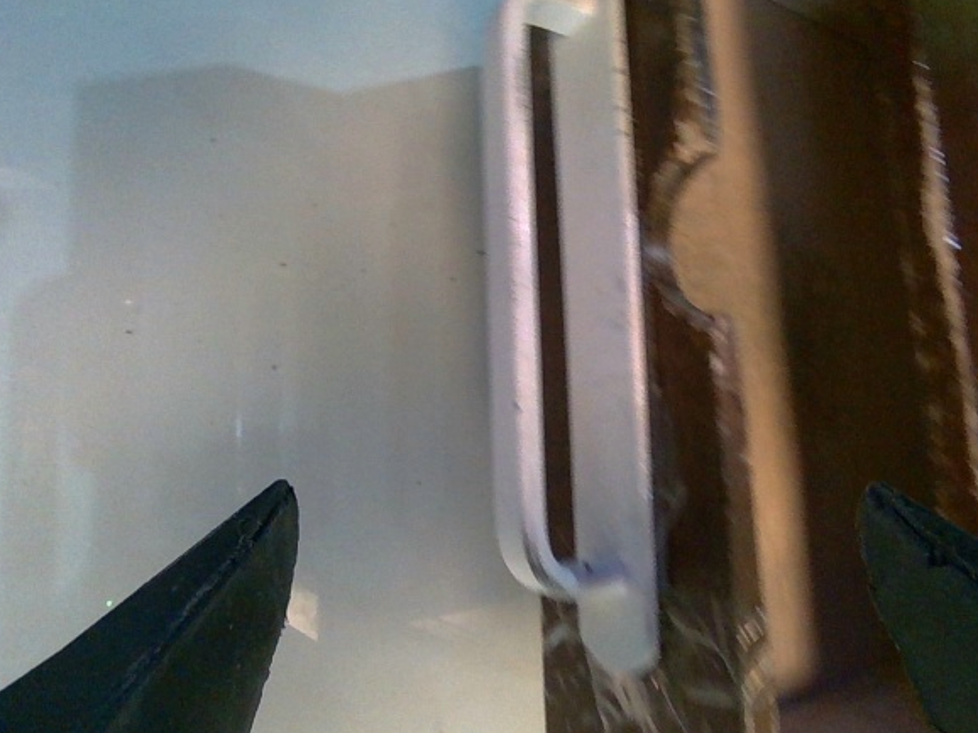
### How far forward of the tool tip is the handle located at x=574, y=5, along the tool axis in inches? Format: JSON
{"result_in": 5.8}

### If I wanted my jaws lined up with the handle located at x=574, y=5, how far would I slide sideways in inches? Format: JSON Use signs: + is right.
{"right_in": 0.3}

